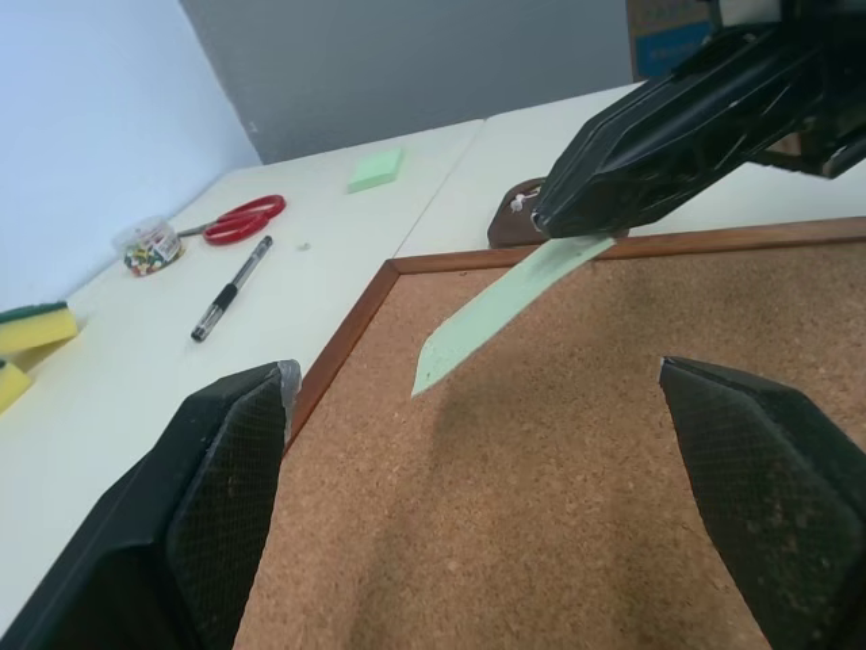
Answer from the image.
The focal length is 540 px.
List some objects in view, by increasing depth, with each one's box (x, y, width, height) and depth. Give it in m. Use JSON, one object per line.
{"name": "cork board", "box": [235, 242, 631, 408], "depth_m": 0.183}
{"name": "yellow sponge", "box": [0, 360, 32, 53], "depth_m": 0.412}
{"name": "black pen", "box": [191, 236, 82, 107], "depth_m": 0.423}
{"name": "yellow sponge", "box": [0, 302, 78, 54], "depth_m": 0.455}
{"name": "clear pushpin container", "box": [112, 217, 72, 59], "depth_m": 0.542}
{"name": "green sticky note pad", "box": [348, 148, 55, 46], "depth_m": 0.567}
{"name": "red scissors", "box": [179, 195, 108, 50], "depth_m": 0.575}

